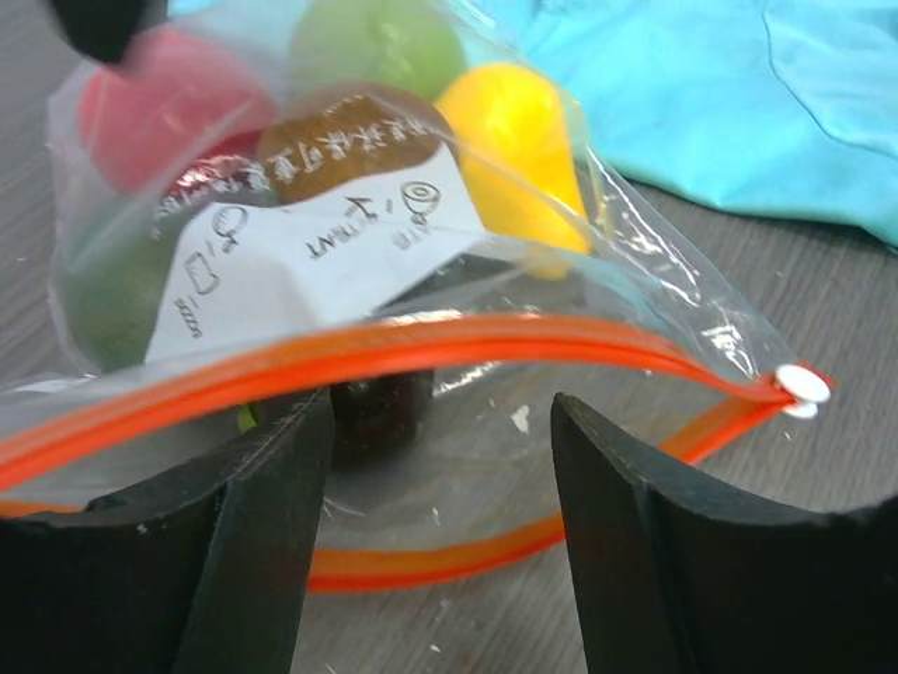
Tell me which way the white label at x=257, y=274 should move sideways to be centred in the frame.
right

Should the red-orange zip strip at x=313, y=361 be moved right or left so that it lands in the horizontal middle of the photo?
right

